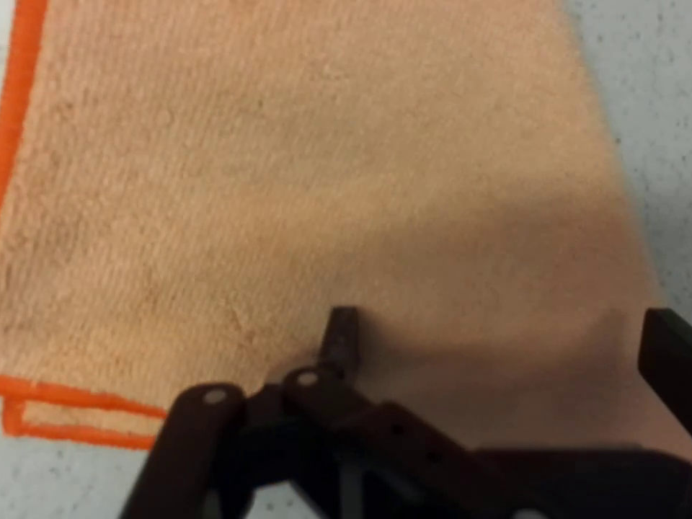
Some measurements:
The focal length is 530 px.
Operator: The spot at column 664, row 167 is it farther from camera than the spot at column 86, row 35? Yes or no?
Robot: Yes.
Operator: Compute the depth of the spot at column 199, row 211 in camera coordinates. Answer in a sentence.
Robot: The depth of the spot at column 199, row 211 is 5.9 in.
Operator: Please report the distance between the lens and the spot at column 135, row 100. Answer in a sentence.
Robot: The spot at column 135, row 100 has a depth from the camera of 5.7 in.
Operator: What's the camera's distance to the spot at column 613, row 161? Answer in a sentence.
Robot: The image puts the spot at column 613, row 161 at a depth of 6.3 in.
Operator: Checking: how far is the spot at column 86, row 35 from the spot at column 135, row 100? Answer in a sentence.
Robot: The estimated distance from the spot at column 135, row 100 to the spot at column 86, row 35 is 0.7 in.
